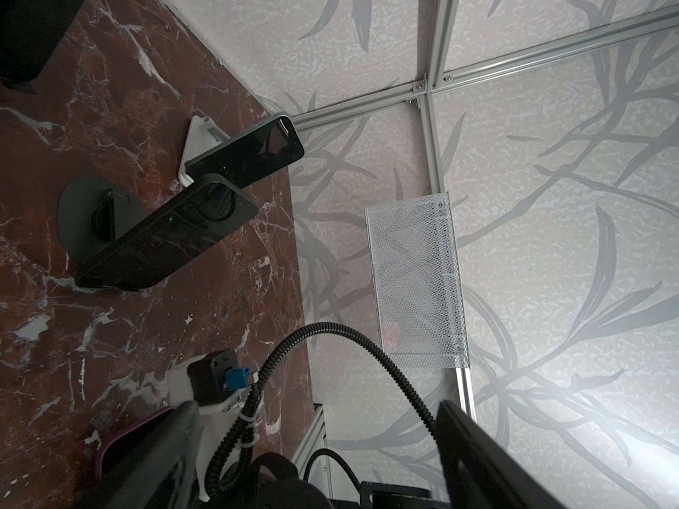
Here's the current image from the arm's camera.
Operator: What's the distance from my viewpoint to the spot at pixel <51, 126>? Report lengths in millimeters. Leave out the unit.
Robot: 219
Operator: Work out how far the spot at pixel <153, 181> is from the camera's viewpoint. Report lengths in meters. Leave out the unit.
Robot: 0.316
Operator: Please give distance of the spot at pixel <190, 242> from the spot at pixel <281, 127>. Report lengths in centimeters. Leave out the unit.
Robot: 17.8
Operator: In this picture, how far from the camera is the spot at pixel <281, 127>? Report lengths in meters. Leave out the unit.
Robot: 0.343
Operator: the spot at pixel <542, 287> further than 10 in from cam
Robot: yes
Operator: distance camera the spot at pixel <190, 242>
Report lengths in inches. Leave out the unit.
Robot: 9.6
